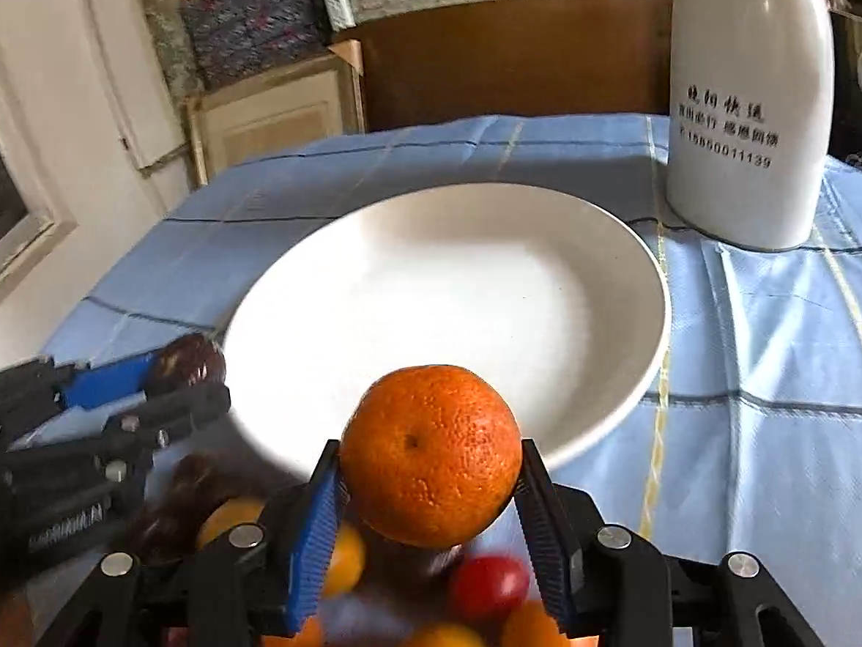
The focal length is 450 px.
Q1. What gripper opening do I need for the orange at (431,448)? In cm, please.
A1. The real width of the orange at (431,448) is roughly 4.0 centimetres.

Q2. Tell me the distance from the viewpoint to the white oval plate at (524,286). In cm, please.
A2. Relative to the camera, the white oval plate at (524,286) sits at a depth of 28.4 centimetres.

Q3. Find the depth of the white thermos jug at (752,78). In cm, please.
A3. The z-distance from the camera to the white thermos jug at (752,78) is 20.0 centimetres.

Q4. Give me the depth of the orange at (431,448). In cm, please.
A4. The orange at (431,448) lies at roughly 9.5 centimetres from the camera.

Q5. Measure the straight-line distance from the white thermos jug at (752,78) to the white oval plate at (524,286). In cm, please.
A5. A string stretched from the white thermos jug at (752,78) to the white oval plate at (524,286) would measure 21.7 centimetres.

